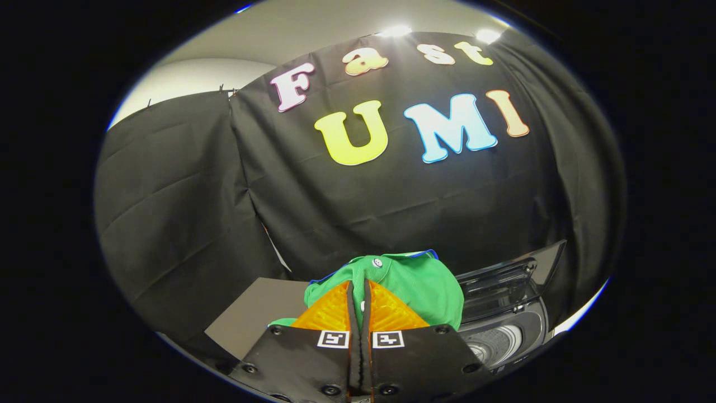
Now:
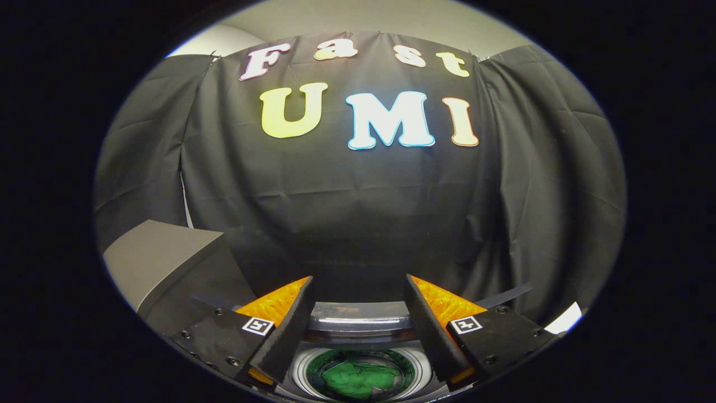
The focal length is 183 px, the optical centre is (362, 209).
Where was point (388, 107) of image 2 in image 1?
[447, 115]
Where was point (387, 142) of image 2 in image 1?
[457, 150]
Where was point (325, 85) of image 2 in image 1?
[378, 102]
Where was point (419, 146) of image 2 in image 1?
[486, 148]
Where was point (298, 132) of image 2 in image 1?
[371, 156]
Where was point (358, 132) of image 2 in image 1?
[428, 146]
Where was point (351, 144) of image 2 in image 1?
[425, 158]
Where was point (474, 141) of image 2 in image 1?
[525, 129]
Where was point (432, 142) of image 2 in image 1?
[495, 142]
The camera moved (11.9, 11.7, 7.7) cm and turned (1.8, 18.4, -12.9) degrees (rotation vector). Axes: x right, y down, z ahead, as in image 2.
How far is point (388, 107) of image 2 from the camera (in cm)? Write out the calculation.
Same point in image 1: (447, 115)
Lens distortion: too large to triangulate
Depth ≈ 67.2 cm
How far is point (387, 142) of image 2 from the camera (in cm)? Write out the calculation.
Same point in image 1: (457, 150)
Lens distortion: too large to triangulate
Depth ≈ 70.3 cm
